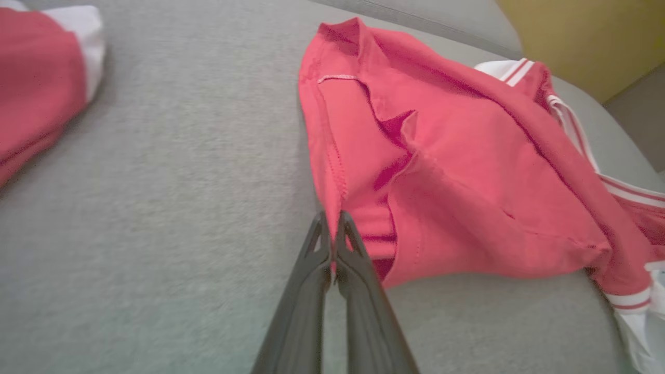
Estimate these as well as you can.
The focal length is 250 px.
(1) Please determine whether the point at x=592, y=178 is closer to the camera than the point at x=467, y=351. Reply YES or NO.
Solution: NO
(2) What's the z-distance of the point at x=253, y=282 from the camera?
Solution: 0.132 m
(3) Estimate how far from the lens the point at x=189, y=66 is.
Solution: 0.178 m
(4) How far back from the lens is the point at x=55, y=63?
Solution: 0.114 m
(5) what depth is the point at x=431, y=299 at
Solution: 0.160 m
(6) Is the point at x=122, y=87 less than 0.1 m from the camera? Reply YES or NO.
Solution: NO
